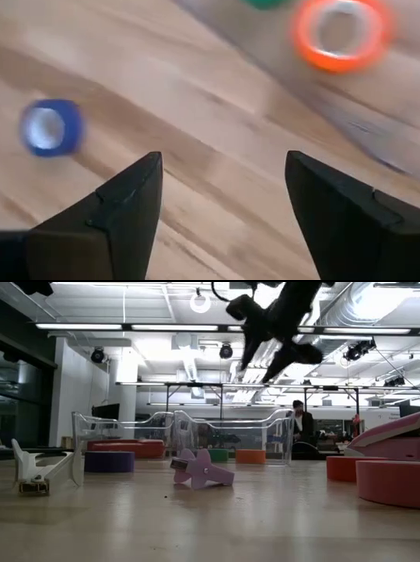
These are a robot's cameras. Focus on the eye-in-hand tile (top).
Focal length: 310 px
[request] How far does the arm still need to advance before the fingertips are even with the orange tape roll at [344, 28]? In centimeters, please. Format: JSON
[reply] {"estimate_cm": 15.4}
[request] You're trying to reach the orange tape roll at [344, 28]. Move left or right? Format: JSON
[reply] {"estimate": "right"}
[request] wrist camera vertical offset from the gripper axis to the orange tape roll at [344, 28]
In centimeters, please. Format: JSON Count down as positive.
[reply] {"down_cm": -3.2}
